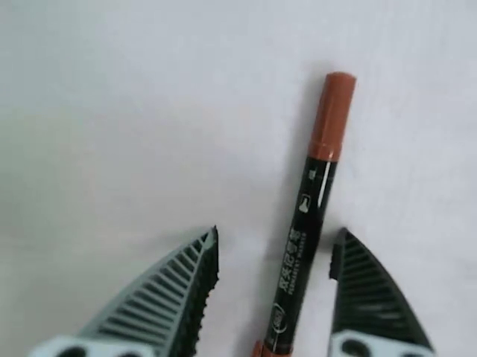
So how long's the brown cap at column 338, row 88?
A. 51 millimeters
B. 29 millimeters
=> B
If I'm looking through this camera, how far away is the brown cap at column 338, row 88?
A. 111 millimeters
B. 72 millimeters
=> A
